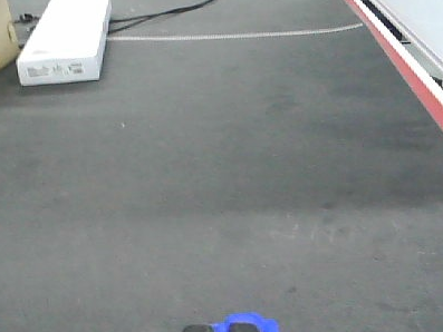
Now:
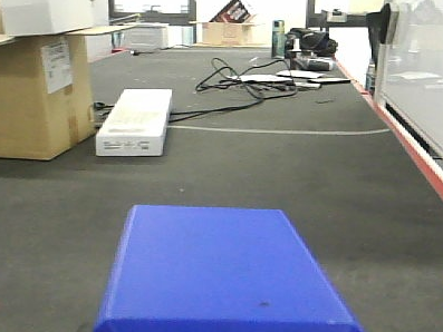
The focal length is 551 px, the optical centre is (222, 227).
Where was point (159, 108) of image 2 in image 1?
[92, 18]
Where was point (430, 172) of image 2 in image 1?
[412, 76]
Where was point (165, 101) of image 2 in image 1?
[101, 8]
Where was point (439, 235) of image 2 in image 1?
[429, 163]
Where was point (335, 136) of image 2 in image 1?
[302, 37]
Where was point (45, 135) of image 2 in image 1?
out of view
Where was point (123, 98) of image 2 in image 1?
[50, 7]
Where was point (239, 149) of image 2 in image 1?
[191, 64]
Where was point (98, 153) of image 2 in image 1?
[23, 82]
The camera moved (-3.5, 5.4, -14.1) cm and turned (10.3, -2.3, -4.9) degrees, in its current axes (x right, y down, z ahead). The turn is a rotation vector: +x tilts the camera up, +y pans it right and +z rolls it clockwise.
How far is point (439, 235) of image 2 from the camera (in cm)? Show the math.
Match in image 1: (429, 163)
Lens distortion: small
Corrected for the turn = (429, 163) rotated by (-10.3, 2.3, 4.9) degrees = (455, 281)
Parallax in y = 281 − 235 = 46 px
Pixels from centre = 281 − 227 = 54 px
Depth = (focal length × move down − pixels from centre × move ahead) ÷ parallax = (551 × 5.4 − 54 × (-14.1)) ÷ 46 = (2975.4 − (-761.4)) ÷ 46 = 3736.8 ÷ 46 = 81.2 cm
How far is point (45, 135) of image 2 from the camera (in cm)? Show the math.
Match in image 1: out of view, so can't triangulate
Depth by eye ≈ 112.4 cm
